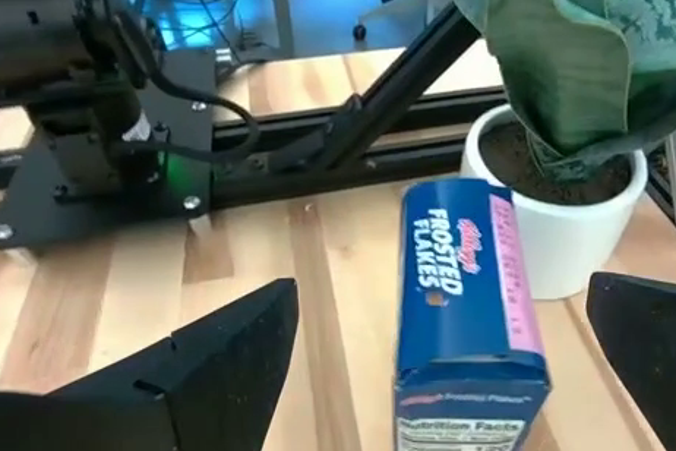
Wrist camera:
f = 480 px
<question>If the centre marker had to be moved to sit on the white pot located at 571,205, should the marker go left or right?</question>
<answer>right</answer>
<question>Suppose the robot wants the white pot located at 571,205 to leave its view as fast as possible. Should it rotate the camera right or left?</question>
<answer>left</answer>
